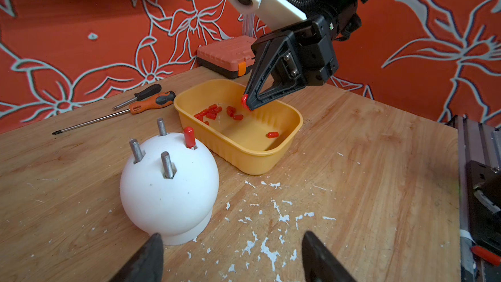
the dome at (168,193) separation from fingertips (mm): 114
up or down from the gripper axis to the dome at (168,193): down
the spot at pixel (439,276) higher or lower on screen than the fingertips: lower
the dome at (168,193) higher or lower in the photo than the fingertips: higher
